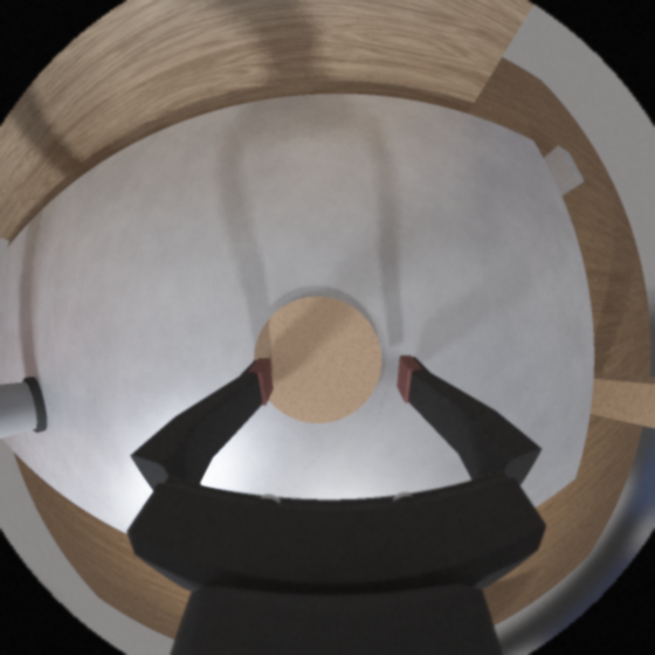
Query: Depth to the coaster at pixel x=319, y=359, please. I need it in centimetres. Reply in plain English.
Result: Measured from the camera, the coaster at pixel x=319, y=359 is 16.6 centimetres away.
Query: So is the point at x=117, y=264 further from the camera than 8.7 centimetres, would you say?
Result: yes
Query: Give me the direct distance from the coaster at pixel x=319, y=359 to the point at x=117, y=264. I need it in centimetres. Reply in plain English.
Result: The real-world distance between the coaster at pixel x=319, y=359 and the point at x=117, y=264 is approximately 22.7 centimetres.
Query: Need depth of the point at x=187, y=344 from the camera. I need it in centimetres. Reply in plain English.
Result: Seen from the camera, the point at x=187, y=344 lies at a depth of 16.8 centimetres.
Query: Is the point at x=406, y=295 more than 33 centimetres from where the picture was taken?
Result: no
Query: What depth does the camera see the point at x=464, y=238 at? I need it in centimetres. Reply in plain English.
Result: The camera is separated from the point at x=464, y=238 by 17.8 centimetres.
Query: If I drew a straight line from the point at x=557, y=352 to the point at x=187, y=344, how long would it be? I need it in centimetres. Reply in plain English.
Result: Measured in 3D, the distance from the point at x=557, y=352 to the point at x=187, y=344 is 36.4 centimetres.
